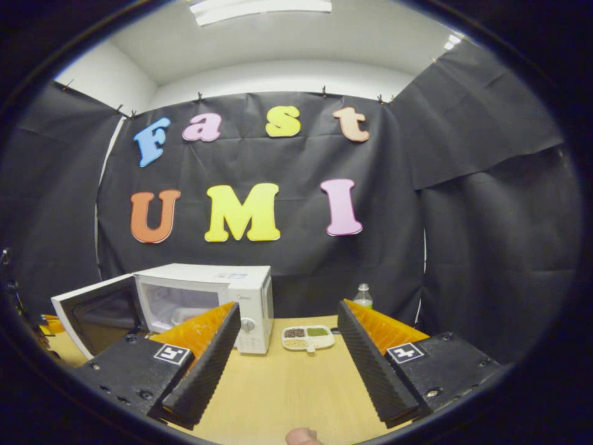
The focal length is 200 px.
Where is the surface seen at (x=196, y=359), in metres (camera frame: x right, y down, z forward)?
(-0.045, 0.072, 0.061)

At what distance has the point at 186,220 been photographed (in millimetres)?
820

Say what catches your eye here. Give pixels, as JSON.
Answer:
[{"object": "bench", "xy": [280, 383]}]

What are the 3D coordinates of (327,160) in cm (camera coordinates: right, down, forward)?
(15.1, -33.9, 90.5)

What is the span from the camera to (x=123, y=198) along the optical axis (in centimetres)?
71.2

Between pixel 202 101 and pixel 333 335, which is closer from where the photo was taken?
pixel 333 335

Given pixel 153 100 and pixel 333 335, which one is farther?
pixel 153 100

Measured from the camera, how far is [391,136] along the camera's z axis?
0.931 metres

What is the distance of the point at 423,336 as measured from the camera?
73 mm

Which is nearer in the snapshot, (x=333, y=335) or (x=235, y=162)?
(x=333, y=335)

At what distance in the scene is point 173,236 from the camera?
79.5 cm

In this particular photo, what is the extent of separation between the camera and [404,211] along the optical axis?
2.820 ft

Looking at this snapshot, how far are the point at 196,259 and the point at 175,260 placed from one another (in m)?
0.109

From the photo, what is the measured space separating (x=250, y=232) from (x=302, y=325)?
49.1cm

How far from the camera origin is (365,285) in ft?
1.688

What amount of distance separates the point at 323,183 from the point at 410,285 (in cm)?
70.4

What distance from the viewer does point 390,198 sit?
877 mm

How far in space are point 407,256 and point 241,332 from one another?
0.802 meters
